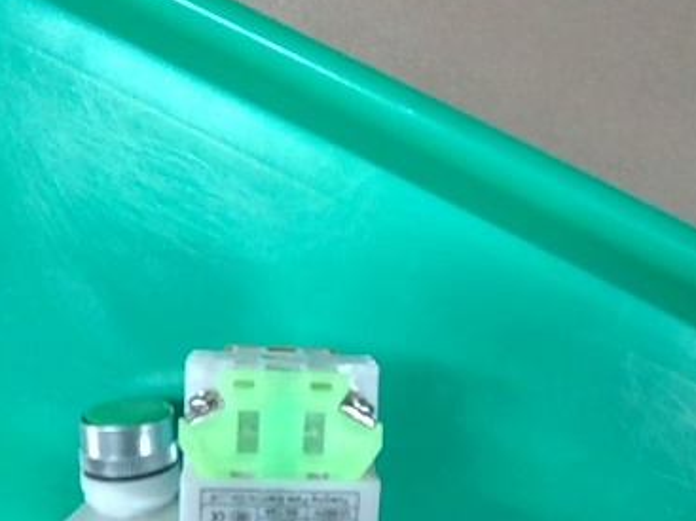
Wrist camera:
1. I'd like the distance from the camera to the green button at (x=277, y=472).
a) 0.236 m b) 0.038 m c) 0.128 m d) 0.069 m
c
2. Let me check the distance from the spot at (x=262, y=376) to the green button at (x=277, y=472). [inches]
0.7 in
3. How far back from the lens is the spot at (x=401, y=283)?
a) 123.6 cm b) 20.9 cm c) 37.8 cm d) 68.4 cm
b
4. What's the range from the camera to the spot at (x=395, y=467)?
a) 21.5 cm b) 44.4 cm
a
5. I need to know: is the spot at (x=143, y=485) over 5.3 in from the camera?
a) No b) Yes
b
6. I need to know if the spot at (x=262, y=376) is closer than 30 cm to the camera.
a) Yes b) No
a
